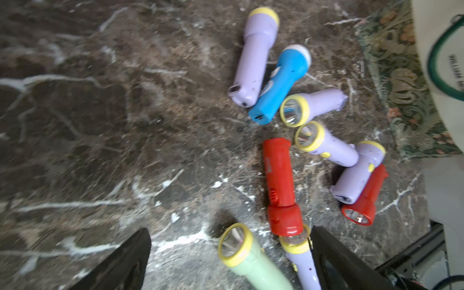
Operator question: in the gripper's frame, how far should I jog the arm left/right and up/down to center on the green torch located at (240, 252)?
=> It's 1.2 centimeters to the right and 8.8 centimeters down.
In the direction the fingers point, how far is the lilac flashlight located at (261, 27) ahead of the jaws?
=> 19.3 centimeters more.
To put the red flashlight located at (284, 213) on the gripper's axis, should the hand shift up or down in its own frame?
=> It's down in the gripper's frame.
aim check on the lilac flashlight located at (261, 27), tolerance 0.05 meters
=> No
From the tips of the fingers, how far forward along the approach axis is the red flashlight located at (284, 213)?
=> Approx. 8.8 centimeters.
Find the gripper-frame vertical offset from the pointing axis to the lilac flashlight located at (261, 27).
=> Go 12.0 centimeters up.
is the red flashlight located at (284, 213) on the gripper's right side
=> Yes
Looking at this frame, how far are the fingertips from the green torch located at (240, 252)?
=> 9.9 centimeters in a straight line.
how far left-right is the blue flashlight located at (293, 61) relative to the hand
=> Approximately 9.1 centimeters to the right.
